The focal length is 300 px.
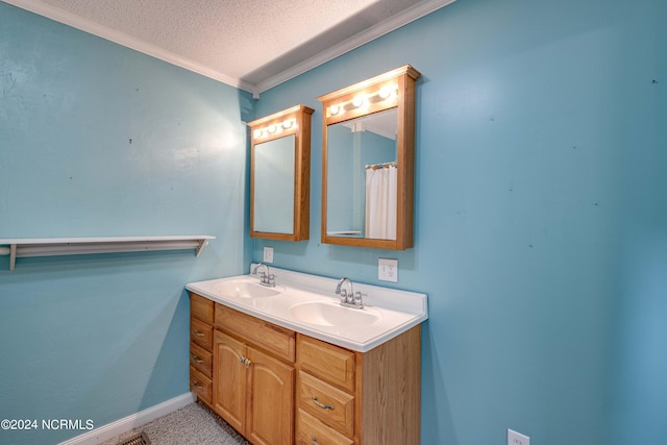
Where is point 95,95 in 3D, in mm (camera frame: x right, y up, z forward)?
(-1397, 746, 1743)

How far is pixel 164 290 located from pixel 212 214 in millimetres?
621

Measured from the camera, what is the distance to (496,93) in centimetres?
132

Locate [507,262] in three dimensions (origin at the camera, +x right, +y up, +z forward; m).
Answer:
(0.74, -0.17, 1.28)

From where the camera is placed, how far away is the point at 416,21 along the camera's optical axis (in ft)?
5.16

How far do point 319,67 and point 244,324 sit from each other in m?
1.73

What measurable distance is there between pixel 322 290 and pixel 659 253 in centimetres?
154

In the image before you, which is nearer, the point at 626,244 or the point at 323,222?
the point at 626,244

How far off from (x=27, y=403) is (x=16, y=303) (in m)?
0.53

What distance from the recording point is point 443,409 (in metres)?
1.42

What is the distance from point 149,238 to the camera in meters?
1.81

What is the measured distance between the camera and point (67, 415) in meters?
1.65

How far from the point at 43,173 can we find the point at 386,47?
6.54 feet

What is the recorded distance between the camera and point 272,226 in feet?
7.45

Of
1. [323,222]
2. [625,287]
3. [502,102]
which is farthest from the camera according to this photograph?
[323,222]

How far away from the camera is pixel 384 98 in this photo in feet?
5.16

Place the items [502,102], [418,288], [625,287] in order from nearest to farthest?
[625,287]
[502,102]
[418,288]

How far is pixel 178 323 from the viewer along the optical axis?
6.88 ft

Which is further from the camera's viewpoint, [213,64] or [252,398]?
[213,64]

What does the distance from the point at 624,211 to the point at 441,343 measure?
0.90 metres

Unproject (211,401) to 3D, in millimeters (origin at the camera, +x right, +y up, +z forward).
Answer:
(-791, -1159, 1921)

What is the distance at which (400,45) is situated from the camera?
5.37 ft

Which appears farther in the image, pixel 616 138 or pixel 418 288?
pixel 418 288
